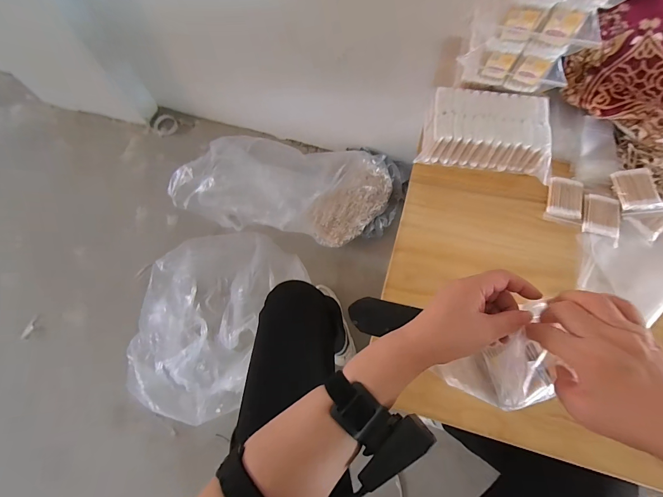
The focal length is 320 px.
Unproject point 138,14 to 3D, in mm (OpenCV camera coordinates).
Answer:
(-640, -777, 1066)

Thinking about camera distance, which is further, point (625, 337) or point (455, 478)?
point (455, 478)

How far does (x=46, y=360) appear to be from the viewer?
1112mm

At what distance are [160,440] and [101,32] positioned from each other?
51.92 inches

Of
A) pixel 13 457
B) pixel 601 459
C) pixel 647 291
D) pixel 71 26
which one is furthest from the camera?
pixel 71 26

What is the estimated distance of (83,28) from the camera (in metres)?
1.047

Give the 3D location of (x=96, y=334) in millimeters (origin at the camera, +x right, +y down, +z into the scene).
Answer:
(-890, 326, 1218)

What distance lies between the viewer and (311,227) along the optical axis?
41.90 inches

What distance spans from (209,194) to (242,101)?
1.813ft

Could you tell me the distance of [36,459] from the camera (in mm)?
802

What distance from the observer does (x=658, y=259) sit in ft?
1.789

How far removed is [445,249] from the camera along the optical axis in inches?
22.73

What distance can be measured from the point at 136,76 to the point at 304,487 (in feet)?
4.729

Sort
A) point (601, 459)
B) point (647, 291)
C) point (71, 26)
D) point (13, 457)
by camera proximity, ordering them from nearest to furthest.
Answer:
point (601, 459), point (647, 291), point (13, 457), point (71, 26)

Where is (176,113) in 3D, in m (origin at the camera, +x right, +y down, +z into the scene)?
(-0.636, -0.554, 1.316)

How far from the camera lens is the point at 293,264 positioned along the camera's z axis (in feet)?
3.356

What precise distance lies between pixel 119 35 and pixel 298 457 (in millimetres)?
1401

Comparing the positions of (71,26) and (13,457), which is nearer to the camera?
(13,457)

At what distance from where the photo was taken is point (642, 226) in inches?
21.93

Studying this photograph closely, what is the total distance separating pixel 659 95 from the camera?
56.6 centimetres

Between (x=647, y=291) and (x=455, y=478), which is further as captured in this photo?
(x=455, y=478)

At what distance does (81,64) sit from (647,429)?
1.600 meters

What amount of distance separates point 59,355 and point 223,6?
4.559ft
